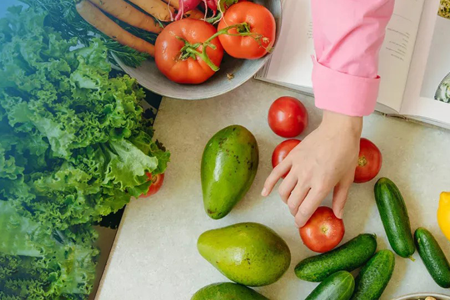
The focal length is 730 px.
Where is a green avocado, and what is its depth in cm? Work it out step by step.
Pixel: (227, 169)
Edge pixels: (214, 219), (240, 125)
Size in the image = √((240 - 214)² + (219 - 125)²) = 98 px
True size ≈ 14.1 cm
Distance from the camera = focal length · true size / size in the image = 730 · 14.1 / 98 = 105.0 cm
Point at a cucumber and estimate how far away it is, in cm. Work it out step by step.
Pixel: (394, 217)
Edge pixels: (381, 178), (407, 257)
Size in the image = √((407 - 381)² + (257 - 178)²) = 83 px
True size ≈ 12.3 cm
Distance from the camera = focal length · true size / size in the image = 730 · 12.3 / 83 = 108.2 cm
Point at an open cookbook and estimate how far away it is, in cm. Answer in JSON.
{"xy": [445, 40], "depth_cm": 115.5}
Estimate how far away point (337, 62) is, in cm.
101.5
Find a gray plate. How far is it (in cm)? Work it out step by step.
Pixel: (227, 66)
Edge pixels: (161, 95), (281, 15)
Size in the image = √((281 - 161)² + (95 - 15)²) = 144 px
True size ≈ 21.1 cm
Distance from the camera = focal length · true size / size in the image = 730 · 21.1 / 144 = 107.0 cm
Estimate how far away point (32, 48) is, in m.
0.937
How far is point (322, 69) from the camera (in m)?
1.023
